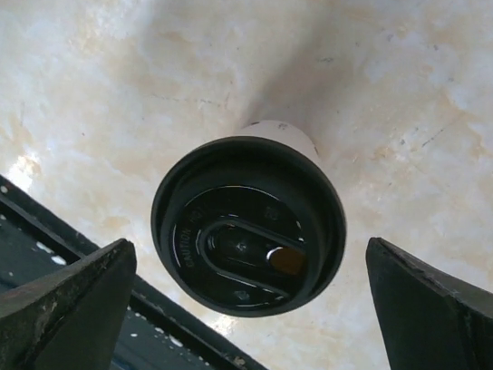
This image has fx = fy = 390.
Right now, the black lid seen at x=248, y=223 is 11 millimetres from the gripper tips.
